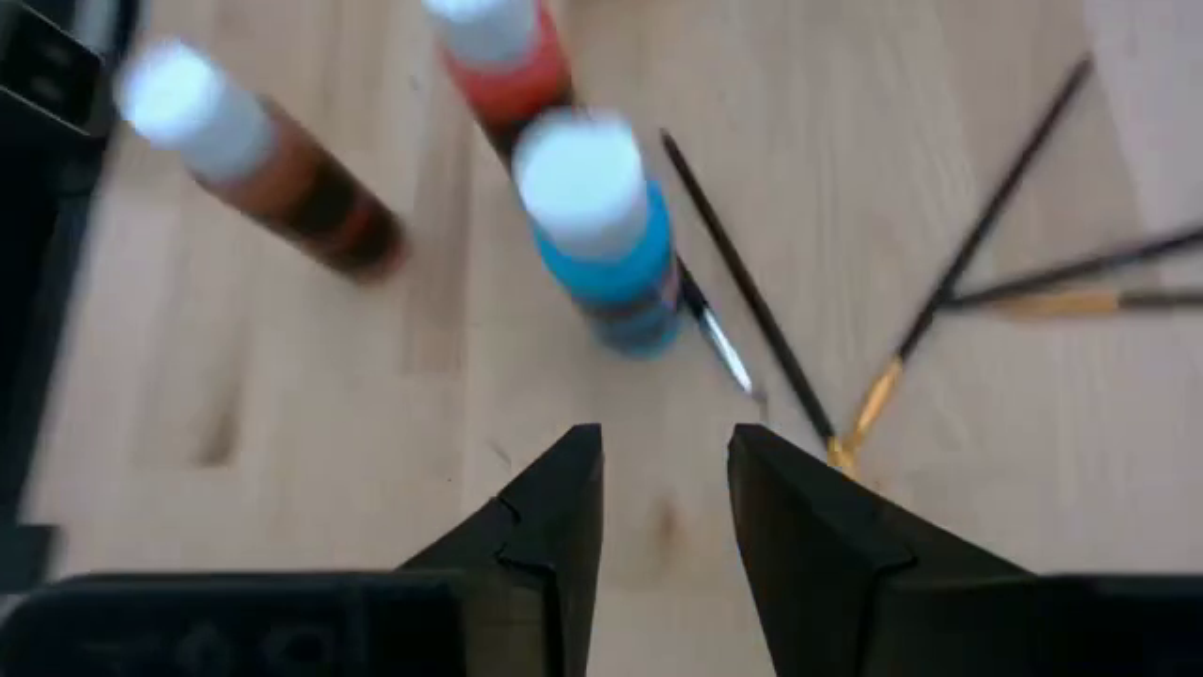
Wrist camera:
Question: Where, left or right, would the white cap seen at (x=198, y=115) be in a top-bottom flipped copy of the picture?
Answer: left

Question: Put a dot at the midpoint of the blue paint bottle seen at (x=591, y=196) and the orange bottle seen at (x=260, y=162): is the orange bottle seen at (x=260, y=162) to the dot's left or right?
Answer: left

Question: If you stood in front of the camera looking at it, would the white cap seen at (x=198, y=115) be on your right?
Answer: yes

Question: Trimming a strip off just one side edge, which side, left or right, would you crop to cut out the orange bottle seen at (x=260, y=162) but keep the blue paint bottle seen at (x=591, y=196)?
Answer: left

